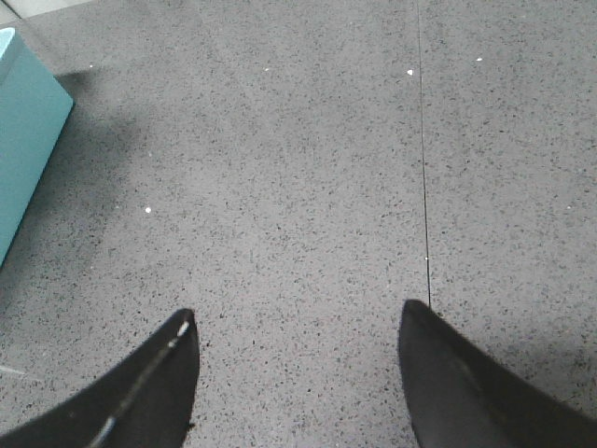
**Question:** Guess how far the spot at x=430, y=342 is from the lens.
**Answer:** Estimated at 0.091 meters.

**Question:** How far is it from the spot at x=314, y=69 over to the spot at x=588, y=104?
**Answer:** Straight line: 0.240 meters.

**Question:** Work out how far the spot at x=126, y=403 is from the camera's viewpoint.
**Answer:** The depth is 0.073 meters.

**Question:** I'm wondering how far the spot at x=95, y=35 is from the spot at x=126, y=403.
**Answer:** Estimated: 0.657 meters.

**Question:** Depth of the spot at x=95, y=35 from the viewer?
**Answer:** 0.622 meters from the camera.

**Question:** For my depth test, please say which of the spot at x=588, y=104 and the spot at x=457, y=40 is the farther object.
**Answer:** That would be the spot at x=457, y=40.

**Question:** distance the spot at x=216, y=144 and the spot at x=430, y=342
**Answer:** That's roughly 0.391 meters.

